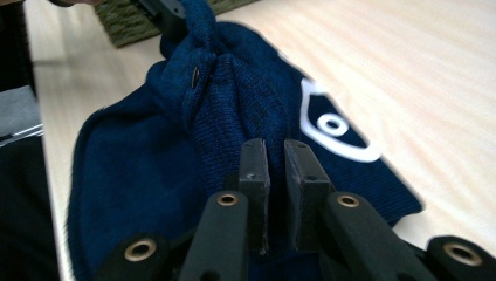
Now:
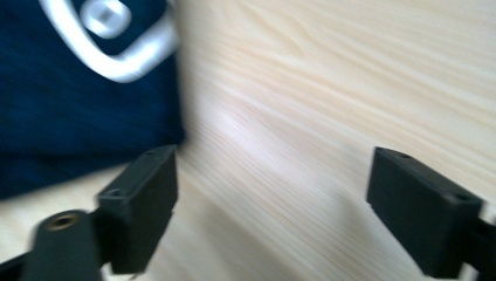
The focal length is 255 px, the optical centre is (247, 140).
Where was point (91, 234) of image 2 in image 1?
on the gripper
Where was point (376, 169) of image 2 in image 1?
on the gripper
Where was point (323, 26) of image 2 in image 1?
[487, 180]
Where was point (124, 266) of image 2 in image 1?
on the gripper
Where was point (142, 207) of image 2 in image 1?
on the gripper
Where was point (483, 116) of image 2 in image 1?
out of view
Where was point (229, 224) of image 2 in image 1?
out of view
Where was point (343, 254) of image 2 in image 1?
out of view
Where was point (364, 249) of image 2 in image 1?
out of view
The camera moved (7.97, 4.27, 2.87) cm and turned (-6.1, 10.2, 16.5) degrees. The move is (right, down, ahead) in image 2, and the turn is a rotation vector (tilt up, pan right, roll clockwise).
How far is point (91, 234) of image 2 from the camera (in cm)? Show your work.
Match in image 1: it moves with the camera, so can't triangulate
Depth by eye ≈ 5.4 cm
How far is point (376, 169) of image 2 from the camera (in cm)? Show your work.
Match in image 1: it moves with the camera, so can't triangulate
Depth by eye ≈ 9.0 cm
